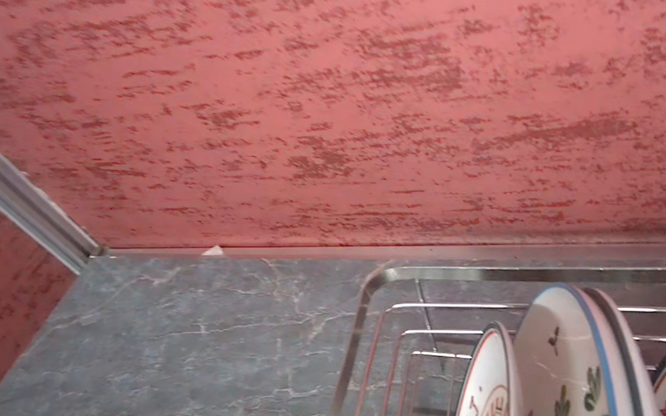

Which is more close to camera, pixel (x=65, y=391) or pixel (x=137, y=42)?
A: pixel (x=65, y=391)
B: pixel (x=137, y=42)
B: pixel (x=137, y=42)
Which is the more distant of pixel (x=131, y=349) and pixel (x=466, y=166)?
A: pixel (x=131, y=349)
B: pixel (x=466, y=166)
A: pixel (x=131, y=349)
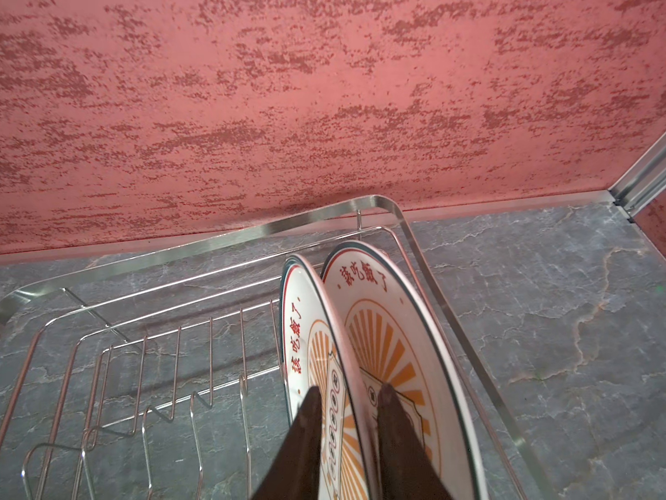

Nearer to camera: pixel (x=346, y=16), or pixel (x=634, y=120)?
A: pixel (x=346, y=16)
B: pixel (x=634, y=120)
A: pixel (x=346, y=16)
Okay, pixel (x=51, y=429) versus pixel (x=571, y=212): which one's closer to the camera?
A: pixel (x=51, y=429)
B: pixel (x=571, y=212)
A: pixel (x=51, y=429)
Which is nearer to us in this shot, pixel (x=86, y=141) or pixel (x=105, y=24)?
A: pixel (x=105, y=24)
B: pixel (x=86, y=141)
A: pixel (x=105, y=24)
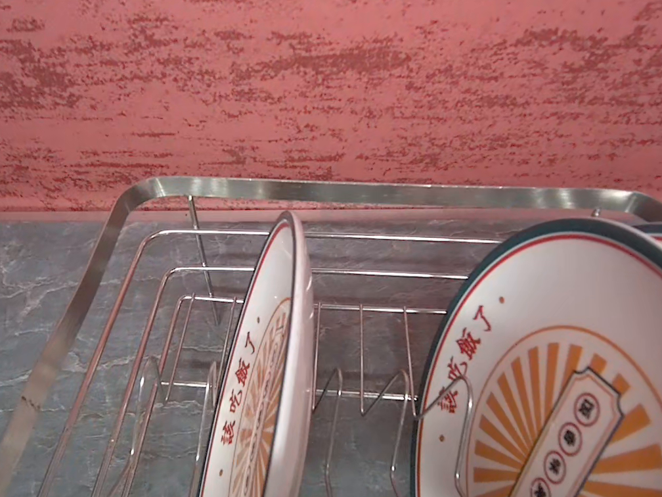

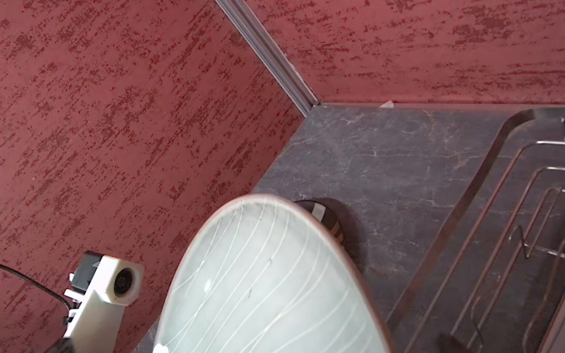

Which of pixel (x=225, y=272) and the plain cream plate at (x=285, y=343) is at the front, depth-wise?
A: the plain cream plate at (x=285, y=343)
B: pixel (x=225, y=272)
A: the plain cream plate at (x=285, y=343)
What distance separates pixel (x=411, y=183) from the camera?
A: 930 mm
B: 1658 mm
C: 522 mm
C: 522 mm
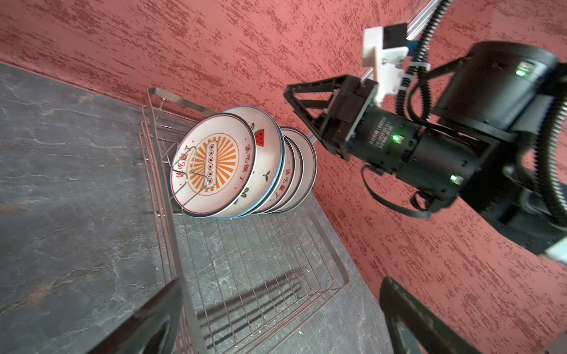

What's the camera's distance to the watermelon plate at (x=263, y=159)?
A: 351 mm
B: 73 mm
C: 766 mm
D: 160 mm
A: 351 mm
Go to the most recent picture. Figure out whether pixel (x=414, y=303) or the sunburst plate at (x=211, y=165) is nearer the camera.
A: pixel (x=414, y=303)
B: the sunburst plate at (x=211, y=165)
A: pixel (x=414, y=303)
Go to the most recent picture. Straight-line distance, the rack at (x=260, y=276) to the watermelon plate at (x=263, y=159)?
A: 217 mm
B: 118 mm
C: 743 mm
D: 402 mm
A: 217 mm
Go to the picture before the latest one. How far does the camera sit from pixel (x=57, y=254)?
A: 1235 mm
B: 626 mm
B: 626 mm
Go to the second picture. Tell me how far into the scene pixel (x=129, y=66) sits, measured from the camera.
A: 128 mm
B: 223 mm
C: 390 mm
B: 223 mm
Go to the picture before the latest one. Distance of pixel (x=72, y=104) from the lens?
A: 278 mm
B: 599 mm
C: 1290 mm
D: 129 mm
B: 599 mm
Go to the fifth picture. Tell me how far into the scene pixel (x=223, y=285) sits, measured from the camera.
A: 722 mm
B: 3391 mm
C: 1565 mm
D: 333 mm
D: 333 mm
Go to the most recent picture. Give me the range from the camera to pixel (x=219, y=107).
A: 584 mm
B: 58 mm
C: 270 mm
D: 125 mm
A: 584 mm
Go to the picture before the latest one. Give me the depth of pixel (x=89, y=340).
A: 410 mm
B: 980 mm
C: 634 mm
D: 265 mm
D: 265 mm
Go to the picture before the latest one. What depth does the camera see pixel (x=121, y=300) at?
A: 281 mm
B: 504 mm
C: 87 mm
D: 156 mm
A: 281 mm
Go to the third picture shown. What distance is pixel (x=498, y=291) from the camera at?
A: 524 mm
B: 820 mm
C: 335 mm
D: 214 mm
D: 214 mm
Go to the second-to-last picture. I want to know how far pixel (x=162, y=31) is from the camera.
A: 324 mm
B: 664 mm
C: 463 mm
B: 664 mm
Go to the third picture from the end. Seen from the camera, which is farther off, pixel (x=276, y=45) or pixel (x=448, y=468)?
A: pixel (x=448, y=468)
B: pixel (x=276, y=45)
B: pixel (x=276, y=45)
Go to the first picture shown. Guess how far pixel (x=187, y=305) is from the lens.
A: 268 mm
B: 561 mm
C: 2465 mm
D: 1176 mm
B: 561 mm
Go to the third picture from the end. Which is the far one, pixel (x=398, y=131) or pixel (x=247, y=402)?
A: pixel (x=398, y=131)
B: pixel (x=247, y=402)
A: pixel (x=398, y=131)
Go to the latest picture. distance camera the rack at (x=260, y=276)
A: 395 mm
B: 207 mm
A: 395 mm
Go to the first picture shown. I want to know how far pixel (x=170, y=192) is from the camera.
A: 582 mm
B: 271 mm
A: 582 mm
